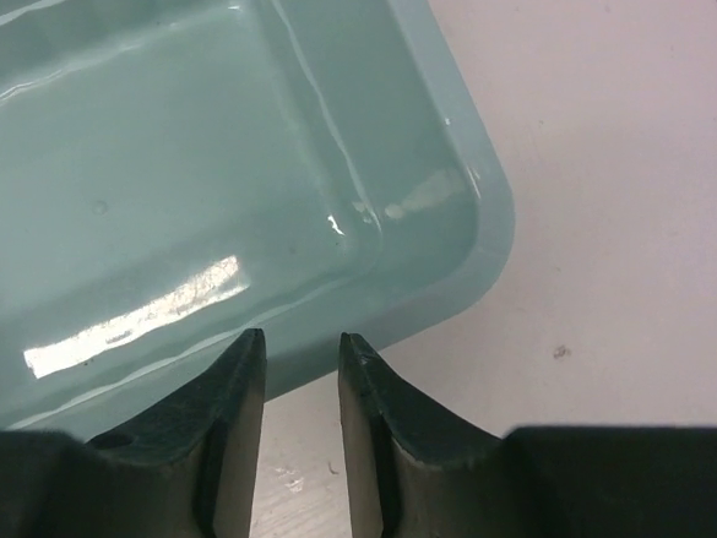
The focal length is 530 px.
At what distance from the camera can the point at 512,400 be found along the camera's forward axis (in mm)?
308

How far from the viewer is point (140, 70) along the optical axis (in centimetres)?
28.5

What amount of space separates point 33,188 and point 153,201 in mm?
65

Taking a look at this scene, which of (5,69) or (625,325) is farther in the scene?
(625,325)

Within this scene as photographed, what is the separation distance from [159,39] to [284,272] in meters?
0.147

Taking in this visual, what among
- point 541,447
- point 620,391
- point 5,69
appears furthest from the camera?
point 620,391

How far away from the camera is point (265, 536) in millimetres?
281

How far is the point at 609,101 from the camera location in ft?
1.073

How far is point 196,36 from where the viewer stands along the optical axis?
290 mm

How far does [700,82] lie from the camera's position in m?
0.337

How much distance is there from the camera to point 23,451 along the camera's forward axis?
0.031 m

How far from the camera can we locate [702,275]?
1.083 feet

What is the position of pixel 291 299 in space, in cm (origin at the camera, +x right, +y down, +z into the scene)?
(-3.7, 1.7, 28.9)

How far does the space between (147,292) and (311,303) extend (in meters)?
0.089

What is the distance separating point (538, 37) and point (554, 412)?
218mm

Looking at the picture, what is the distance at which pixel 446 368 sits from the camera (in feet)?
0.994

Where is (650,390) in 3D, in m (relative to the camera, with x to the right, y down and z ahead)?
(0.168, 0.070, 0.321)

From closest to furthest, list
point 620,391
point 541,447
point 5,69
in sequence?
point 541,447 < point 5,69 < point 620,391

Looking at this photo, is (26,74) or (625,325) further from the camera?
(625,325)

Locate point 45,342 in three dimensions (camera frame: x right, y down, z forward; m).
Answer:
(-0.167, 0.039, 0.269)

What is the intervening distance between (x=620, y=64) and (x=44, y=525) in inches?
14.64

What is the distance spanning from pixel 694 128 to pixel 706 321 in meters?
0.116

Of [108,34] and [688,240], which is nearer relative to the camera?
[108,34]
